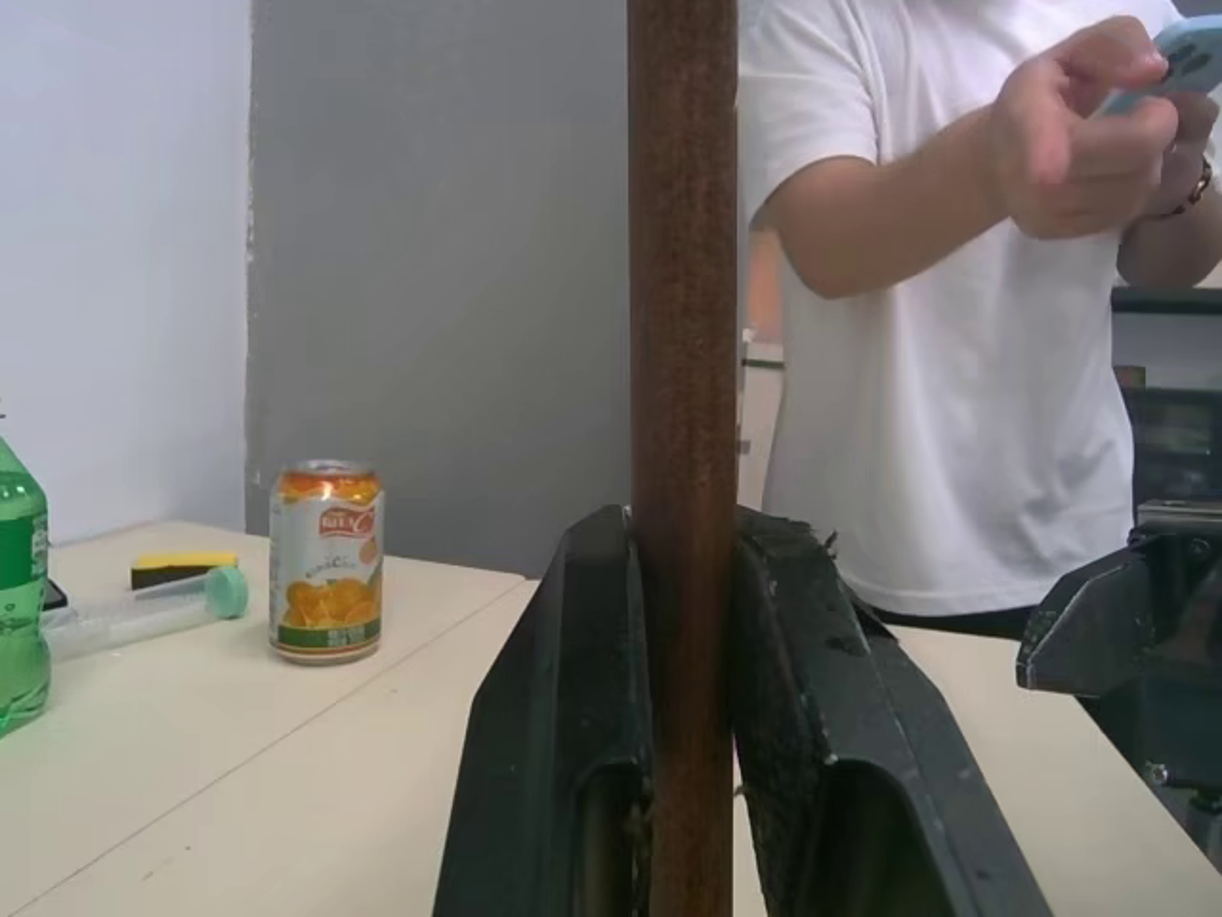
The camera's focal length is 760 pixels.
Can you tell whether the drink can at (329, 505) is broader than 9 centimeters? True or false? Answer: false
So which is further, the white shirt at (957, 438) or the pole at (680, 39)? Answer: Between the pole at (680, 39) and the white shirt at (957, 438), the one that lies farther from the camera is the white shirt.
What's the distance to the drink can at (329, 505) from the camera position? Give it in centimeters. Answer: From where the picture was taken, the drink can at (329, 505) is about 41.5 centimeters away.
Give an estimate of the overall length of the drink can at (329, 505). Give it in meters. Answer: The length of the drink can at (329, 505) is about 0.115 meters.
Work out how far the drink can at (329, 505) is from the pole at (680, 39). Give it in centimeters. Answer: In the real scene, the drink can at (329, 505) and the pole at (680, 39) are separated by 38.3 centimeters, point to point.
